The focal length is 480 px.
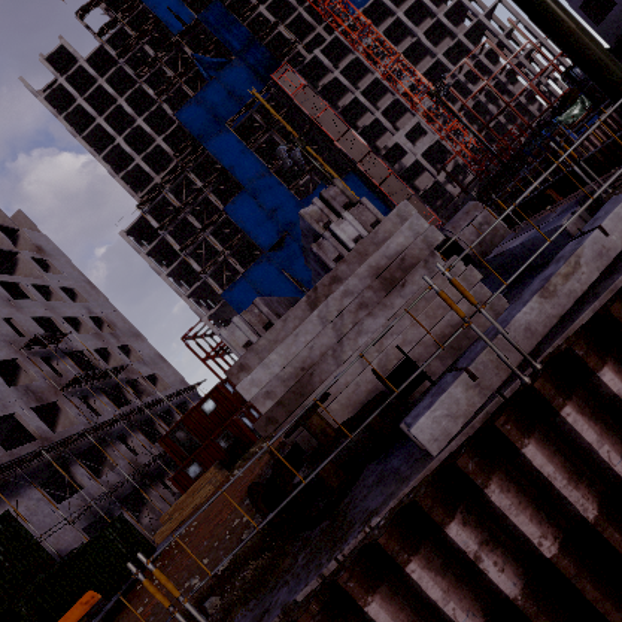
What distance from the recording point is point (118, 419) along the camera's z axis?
35.4m

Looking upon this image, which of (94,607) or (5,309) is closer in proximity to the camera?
(94,607)

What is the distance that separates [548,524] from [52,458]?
3201cm

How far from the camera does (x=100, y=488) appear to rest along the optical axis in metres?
31.5

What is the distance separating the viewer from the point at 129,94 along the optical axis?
71.9 metres

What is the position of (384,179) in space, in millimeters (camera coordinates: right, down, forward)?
(10160, -17898, 63494)

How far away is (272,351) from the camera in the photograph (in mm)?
7683

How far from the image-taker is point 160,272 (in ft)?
219

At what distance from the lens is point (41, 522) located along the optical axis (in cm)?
2629

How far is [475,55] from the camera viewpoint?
62.9m

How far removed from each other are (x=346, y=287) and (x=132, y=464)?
32514 mm

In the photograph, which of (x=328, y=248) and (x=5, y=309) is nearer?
(x=328, y=248)

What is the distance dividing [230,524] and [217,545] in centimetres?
83

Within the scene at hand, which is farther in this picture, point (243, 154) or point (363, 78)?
point (363, 78)

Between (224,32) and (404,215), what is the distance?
240 ft

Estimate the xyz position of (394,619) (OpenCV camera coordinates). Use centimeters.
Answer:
(78, 278, 432)

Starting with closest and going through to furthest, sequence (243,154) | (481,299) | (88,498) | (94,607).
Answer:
(481,299) < (94,607) < (88,498) < (243,154)

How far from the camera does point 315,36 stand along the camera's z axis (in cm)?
6971

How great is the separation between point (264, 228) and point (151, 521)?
130ft

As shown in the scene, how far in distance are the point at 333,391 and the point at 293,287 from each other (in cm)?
5569

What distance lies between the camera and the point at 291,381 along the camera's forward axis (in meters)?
7.59

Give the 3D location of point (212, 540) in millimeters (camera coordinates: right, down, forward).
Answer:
(-2288, 5530, 12099)

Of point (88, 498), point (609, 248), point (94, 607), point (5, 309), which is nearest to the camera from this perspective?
point (609, 248)
